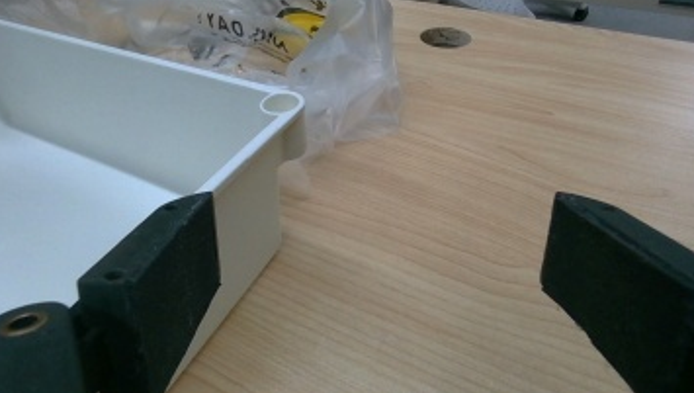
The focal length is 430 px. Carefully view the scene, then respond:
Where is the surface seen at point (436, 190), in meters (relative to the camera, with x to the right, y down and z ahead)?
(0.054, -0.004, 0.258)

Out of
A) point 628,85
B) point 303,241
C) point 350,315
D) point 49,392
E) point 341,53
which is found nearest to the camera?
point 49,392

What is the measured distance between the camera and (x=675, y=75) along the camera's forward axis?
0.35m

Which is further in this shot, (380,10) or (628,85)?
(628,85)

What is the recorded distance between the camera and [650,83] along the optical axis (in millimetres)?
341

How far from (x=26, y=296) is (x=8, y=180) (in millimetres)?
105

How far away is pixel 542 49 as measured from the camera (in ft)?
1.27

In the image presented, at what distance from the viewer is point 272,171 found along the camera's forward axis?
181mm

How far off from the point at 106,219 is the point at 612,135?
331 mm

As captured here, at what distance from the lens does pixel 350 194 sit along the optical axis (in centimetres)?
25.8

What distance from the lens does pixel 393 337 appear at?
19.1 cm

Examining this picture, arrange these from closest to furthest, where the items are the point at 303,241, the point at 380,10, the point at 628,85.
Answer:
the point at 303,241 → the point at 380,10 → the point at 628,85

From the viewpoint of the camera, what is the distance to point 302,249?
22.8cm

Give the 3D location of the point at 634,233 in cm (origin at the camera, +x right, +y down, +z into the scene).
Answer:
(5.2, 0.7, 7.7)

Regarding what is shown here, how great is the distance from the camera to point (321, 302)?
8.05 inches

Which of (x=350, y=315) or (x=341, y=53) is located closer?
(x=350, y=315)

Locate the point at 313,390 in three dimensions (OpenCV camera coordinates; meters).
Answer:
(-0.014, 0.079, 0.175)

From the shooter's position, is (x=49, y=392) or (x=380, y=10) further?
(x=380, y=10)

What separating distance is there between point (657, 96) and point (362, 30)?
0.784 feet

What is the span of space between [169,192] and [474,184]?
0.19 m

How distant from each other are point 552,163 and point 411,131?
94mm

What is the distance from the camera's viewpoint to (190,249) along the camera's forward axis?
83mm

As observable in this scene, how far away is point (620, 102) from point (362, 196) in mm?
222
